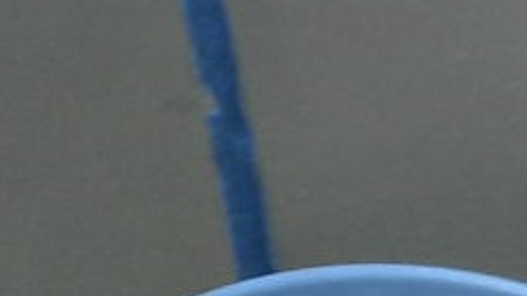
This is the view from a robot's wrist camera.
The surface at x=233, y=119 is 0 cm above the work surface.
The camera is 21 cm above the work surface.
